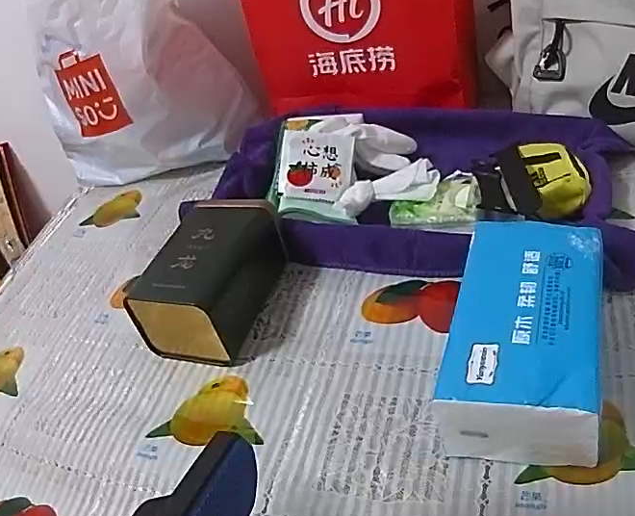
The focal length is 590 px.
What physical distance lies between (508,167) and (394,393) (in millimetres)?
226

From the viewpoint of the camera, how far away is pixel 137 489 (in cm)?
35.7

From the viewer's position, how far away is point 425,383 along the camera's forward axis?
1.220 feet

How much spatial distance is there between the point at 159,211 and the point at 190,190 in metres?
0.04

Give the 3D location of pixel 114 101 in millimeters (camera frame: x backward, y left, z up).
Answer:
(-601, 224, 166)

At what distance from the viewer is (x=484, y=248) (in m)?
0.37

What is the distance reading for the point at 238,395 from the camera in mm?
403

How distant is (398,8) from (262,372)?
36.8cm

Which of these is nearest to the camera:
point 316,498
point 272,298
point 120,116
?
point 316,498

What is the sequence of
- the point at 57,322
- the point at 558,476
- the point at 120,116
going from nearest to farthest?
the point at 558,476 → the point at 57,322 → the point at 120,116

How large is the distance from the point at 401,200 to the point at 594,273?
19.6 centimetres

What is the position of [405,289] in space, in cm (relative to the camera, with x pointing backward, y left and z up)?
(-44.4, -6.6, -2.4)

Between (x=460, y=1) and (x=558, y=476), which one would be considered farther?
(x=460, y=1)

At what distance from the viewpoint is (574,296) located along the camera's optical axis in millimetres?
316

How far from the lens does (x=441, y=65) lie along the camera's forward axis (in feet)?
1.87

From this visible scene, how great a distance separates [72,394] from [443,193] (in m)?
0.34

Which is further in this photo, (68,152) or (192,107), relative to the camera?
(68,152)

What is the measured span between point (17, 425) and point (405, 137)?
0.43 m

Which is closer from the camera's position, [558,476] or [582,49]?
[558,476]

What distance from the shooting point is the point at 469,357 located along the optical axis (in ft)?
1.00

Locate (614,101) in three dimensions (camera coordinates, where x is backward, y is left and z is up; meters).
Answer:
(-0.497, -0.274, 0.153)

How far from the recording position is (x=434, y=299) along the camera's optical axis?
0.43m

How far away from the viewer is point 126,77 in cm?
57.8
